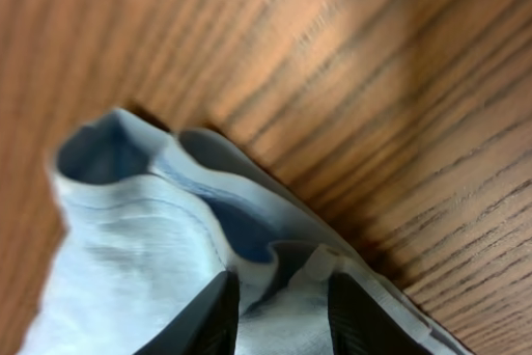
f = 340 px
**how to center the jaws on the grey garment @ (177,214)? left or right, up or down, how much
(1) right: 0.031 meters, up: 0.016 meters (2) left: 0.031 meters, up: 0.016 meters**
2

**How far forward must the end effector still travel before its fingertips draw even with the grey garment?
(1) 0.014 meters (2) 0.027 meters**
1

